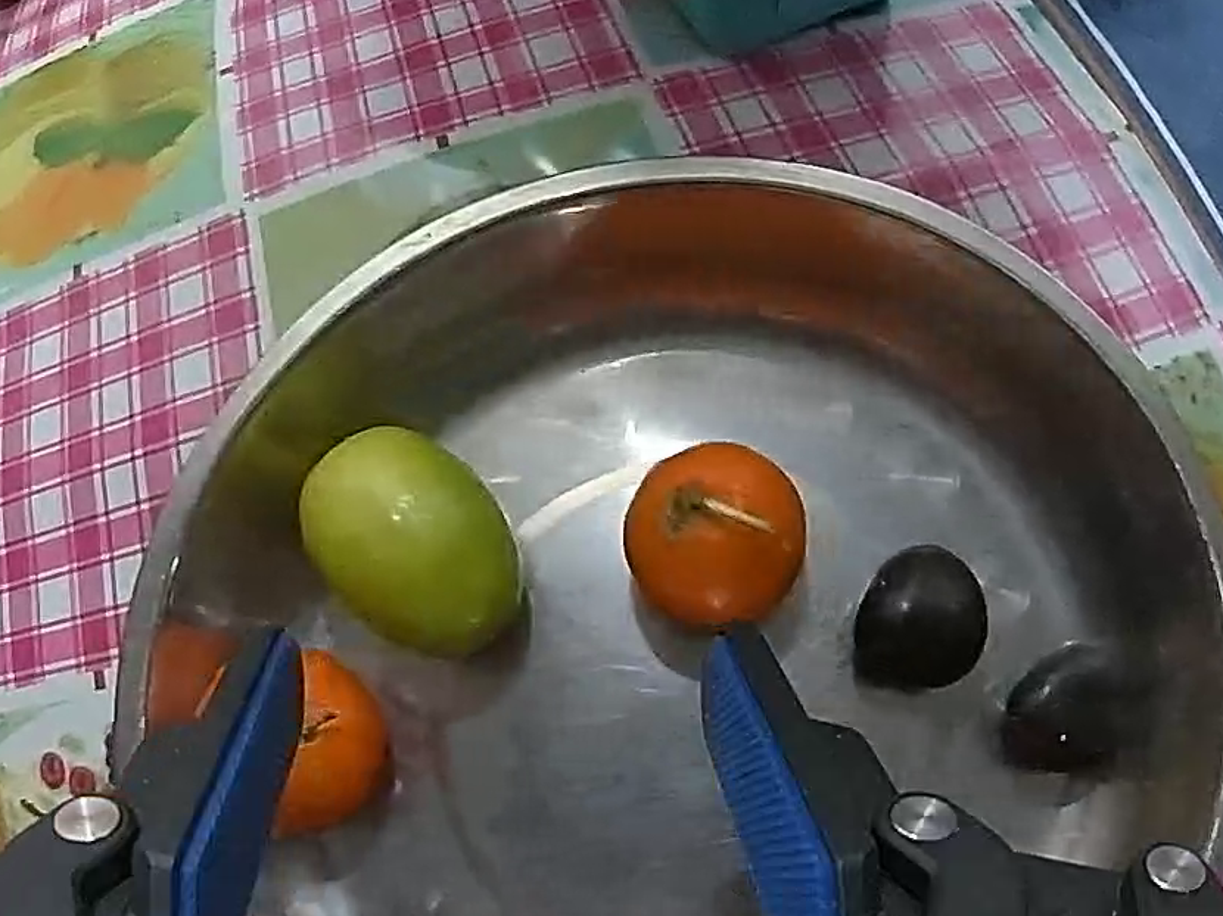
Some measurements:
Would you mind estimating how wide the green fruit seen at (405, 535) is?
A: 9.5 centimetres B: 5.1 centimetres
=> B
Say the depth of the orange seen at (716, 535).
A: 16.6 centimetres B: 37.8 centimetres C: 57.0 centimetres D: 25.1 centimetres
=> A
